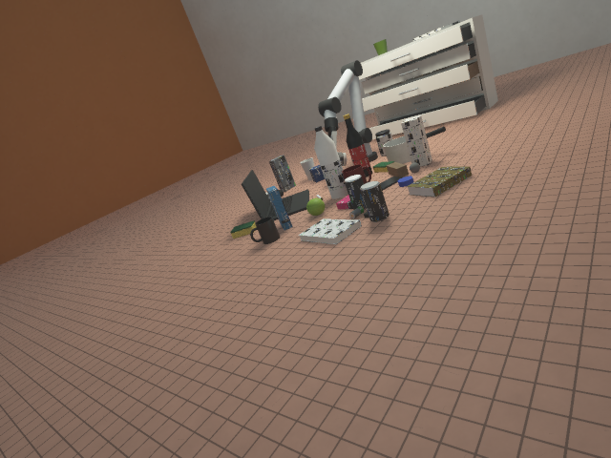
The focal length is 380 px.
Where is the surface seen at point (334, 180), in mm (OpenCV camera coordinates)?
(125, -207, 1635)

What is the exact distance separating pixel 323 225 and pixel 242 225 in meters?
0.481

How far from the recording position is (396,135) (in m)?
2.550

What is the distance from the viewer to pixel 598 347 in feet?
1.747

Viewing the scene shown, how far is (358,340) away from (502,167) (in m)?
0.913

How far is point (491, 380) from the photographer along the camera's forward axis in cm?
54.5

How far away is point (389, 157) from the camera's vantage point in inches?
72.56

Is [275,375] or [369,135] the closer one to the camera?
[275,375]

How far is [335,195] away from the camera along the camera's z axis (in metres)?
1.662

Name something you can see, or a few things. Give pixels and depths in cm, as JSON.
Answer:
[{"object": "bottle", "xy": [329, 164], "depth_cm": 161.1}, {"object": "book", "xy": [439, 181], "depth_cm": 129.4}, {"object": "box", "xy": [416, 140], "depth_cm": 161.7}]

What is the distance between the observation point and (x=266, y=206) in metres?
1.864

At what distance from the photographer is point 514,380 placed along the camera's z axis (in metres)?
0.532

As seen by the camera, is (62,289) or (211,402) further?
(62,289)

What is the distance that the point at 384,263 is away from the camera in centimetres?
97.4

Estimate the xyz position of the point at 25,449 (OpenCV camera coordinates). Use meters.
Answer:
(-0.578, 0.456, 0.787)

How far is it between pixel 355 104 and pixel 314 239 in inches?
41.87

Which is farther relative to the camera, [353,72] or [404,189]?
[353,72]

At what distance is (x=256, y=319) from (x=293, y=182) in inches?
52.73
